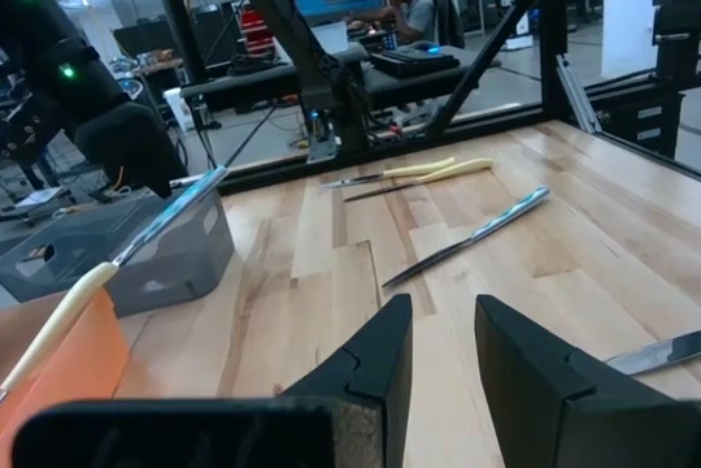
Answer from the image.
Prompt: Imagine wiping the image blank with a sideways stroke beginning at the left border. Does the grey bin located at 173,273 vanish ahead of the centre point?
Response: yes

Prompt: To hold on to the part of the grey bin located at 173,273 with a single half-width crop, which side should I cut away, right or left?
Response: right

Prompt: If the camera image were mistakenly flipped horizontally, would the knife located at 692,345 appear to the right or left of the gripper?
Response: left

